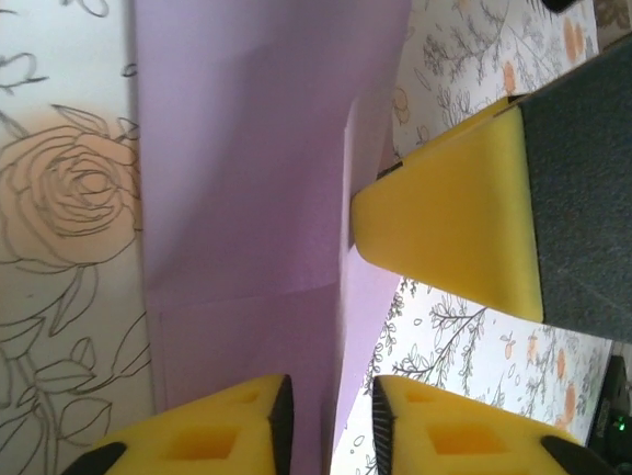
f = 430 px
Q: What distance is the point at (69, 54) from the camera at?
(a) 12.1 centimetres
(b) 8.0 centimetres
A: (b) 8.0 centimetres
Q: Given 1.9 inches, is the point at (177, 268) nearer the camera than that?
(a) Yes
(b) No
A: (b) No
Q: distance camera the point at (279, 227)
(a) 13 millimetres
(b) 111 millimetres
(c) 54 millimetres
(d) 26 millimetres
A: (b) 111 millimetres
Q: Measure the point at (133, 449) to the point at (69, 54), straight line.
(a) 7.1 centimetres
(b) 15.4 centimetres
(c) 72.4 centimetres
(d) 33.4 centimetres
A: (a) 7.1 centimetres
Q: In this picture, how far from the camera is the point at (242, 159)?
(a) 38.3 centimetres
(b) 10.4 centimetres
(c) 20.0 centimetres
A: (b) 10.4 centimetres
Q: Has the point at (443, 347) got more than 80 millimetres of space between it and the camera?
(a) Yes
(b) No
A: (a) Yes
